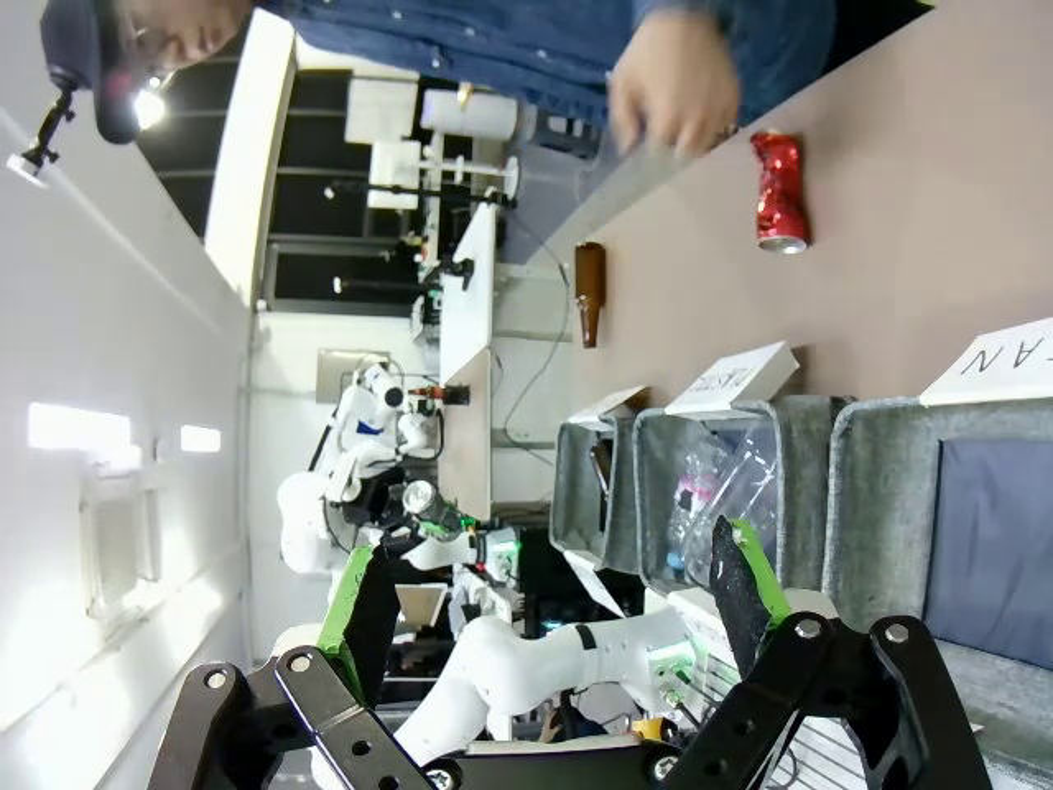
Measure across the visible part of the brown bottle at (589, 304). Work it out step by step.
True size ≈ 19.4 cm
Endpoints: (589, 242), (589, 348)
Size in the image = 348 − 242 = 106 px
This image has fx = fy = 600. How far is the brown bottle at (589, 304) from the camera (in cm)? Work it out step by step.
Depth = focal length × true size / size in the image = 600 × 19.4 / 106 = 109.8 cm
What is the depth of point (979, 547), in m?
0.350
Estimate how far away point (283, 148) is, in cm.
586.8
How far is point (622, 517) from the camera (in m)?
0.789
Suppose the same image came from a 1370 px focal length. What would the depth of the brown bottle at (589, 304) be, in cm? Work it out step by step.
Depth = focal length × true size / size in the image = 1370 × 19.4 / 106 = 250.7 cm
